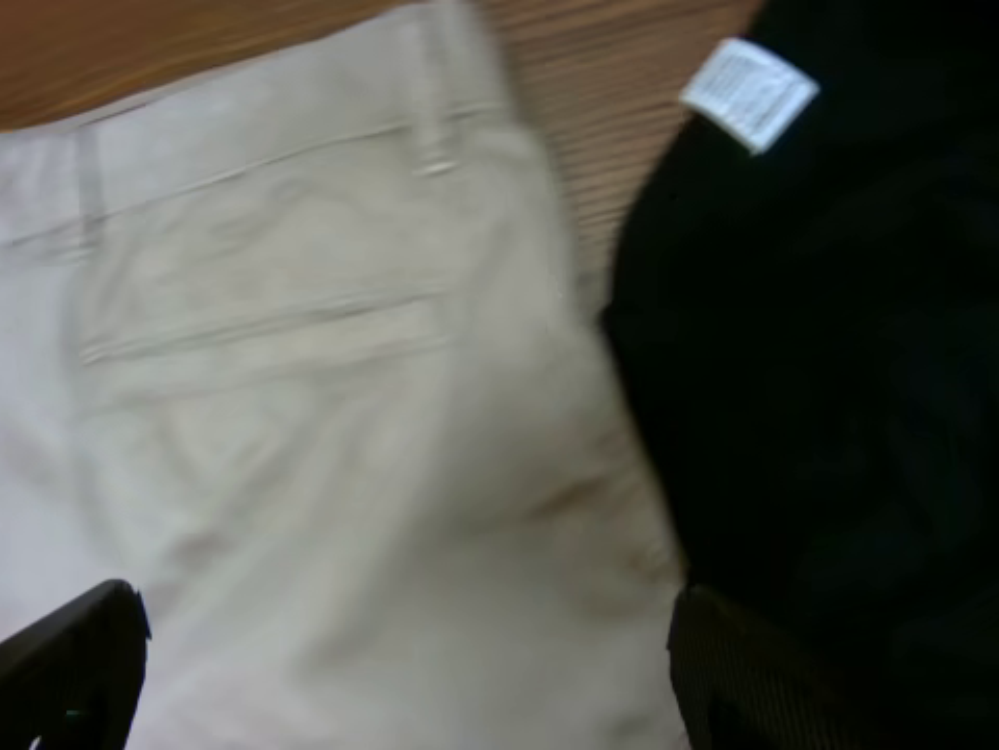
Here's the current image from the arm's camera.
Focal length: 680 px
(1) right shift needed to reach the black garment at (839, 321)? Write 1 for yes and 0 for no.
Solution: 1
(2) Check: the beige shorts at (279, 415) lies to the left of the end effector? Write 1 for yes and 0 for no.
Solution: 1
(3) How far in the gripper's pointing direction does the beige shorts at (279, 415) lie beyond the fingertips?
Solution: 16.6cm more.
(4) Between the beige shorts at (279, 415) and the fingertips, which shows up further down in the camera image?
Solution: In the camera image, the fingertips appear further down.
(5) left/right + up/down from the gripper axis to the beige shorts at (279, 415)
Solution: You'd move 5.1cm left and 5.6cm down.
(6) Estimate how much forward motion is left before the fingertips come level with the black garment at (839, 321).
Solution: Approximately 12.6cm.
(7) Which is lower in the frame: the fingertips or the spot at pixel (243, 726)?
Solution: In the frame, the spot at pixel (243, 726) appears lower than the fingertips.
